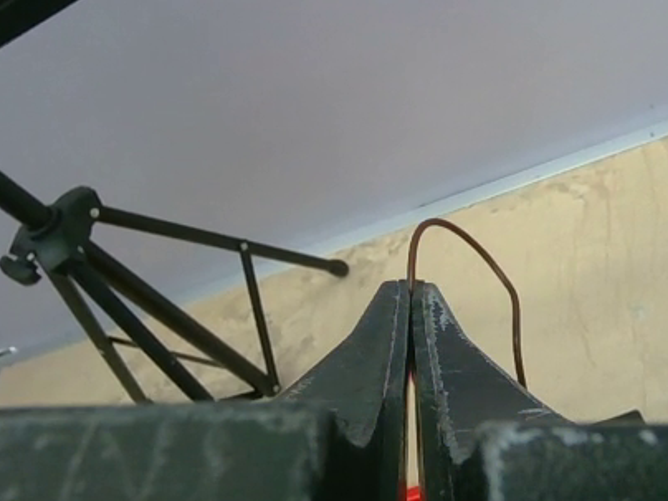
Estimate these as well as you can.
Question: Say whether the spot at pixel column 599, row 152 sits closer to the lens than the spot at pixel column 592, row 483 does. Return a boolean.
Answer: false

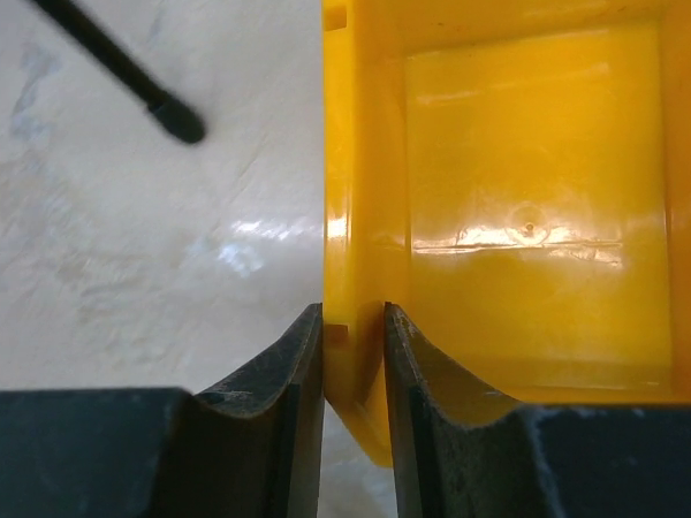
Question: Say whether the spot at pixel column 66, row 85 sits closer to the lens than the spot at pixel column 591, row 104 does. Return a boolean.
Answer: false

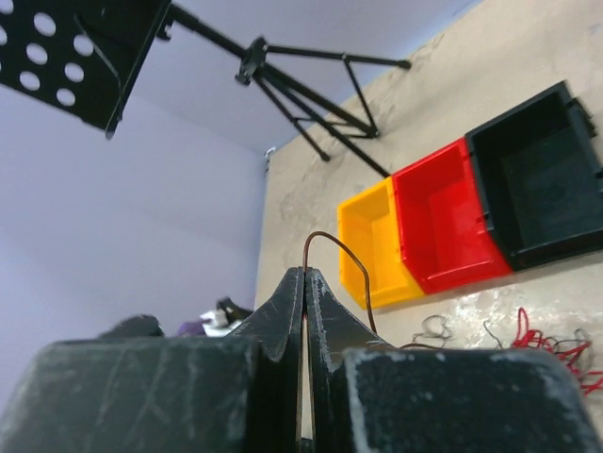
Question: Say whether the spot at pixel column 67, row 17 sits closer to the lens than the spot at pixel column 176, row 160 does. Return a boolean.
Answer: true

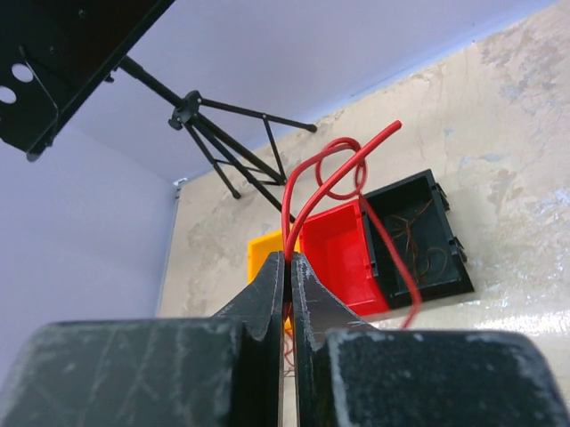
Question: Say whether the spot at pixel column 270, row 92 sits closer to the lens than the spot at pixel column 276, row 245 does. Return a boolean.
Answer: false

